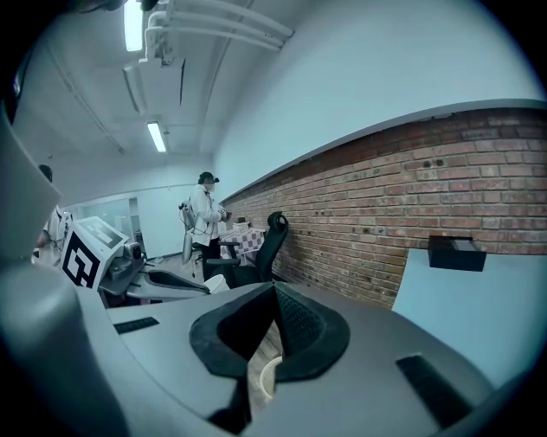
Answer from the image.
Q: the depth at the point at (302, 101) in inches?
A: Approximately 31.3 in
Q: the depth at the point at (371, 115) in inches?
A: Approximately 18.3 in
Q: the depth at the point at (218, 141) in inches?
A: Approximately 120.6 in
